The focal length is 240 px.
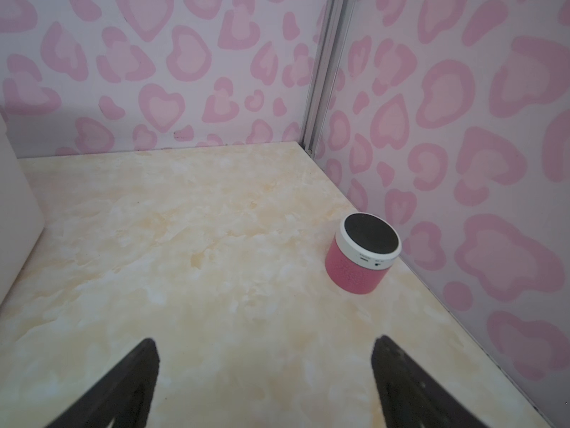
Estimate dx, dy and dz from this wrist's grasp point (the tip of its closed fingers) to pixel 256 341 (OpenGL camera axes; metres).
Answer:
(-0.016, -0.053, -0.113)

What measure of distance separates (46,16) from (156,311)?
0.379m

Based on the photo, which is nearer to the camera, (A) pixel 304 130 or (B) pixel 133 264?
(B) pixel 133 264

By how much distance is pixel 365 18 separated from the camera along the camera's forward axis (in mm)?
391

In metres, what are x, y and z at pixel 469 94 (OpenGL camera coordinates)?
(0.203, 0.125, -0.288)

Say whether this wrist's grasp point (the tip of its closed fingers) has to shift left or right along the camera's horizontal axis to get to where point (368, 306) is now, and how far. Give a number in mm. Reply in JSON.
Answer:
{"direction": "right", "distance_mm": 94}

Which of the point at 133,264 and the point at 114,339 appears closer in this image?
the point at 114,339

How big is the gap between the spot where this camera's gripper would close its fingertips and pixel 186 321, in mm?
141

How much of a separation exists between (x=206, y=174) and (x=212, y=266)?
0.555ft

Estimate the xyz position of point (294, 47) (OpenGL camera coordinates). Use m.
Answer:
(0.014, 0.278, -0.432)

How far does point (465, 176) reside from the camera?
30.2 centimetres

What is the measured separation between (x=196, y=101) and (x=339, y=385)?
1.423 feet

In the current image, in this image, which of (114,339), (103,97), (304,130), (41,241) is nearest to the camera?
(114,339)

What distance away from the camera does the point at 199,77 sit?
0.395 metres

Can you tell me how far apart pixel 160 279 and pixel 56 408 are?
10.5 cm

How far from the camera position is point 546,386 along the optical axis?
0.258 m

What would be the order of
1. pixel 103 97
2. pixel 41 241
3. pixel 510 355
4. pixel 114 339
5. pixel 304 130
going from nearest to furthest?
pixel 114 339 < pixel 41 241 < pixel 510 355 < pixel 103 97 < pixel 304 130

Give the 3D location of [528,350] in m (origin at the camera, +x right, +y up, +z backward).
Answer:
(0.247, -0.130, -0.268)

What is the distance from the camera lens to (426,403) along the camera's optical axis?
6.8 cm

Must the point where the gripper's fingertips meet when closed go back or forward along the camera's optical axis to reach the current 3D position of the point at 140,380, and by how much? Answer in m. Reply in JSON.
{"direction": "back", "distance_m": 0.017}

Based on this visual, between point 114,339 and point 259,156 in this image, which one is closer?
point 114,339

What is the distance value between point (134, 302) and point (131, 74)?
1.083 feet

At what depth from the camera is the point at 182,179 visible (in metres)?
0.350

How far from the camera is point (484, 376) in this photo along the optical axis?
0.225 meters

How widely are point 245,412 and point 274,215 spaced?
20.5 centimetres

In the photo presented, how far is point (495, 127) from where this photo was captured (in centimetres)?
27.1

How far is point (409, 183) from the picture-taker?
0.365m
